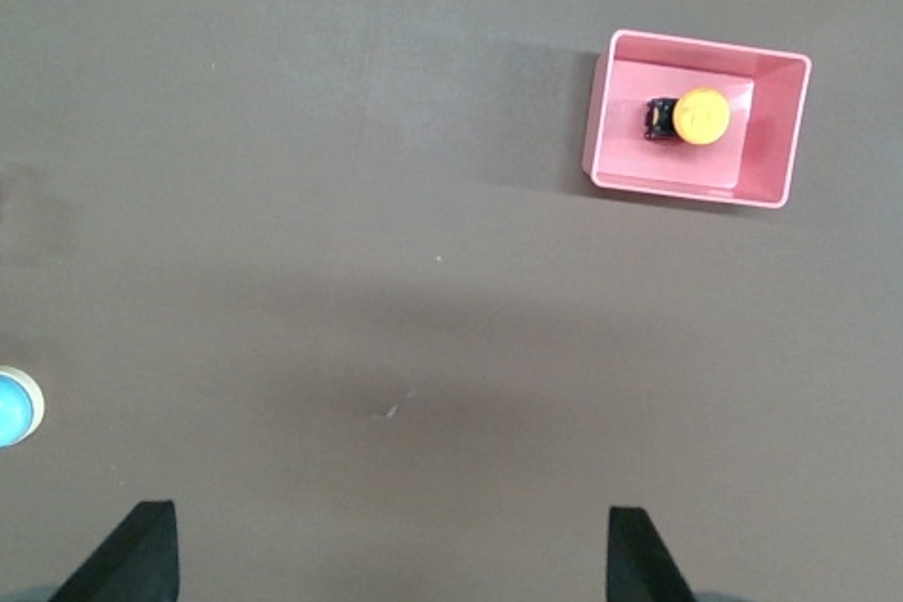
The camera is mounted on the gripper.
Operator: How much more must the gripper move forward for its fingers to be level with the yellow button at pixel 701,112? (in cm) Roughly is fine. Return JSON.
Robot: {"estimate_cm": 35}
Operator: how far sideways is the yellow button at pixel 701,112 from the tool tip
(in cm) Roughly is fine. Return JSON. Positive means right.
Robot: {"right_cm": 19}
